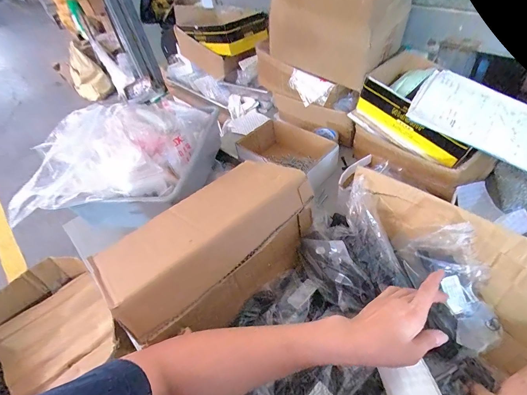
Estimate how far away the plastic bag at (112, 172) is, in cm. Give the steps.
Edge pixels: (35, 148), (219, 147)
Physical size ≈ 42.4 cm
Apparent size = sqrt((219 - 35)^2 + (148 - 147)^2) = 184 px
Focal length ≈ 290 px
Depth = focal length * physical size / apparent size = 290 * 42.4 / 184 = 66.8 cm
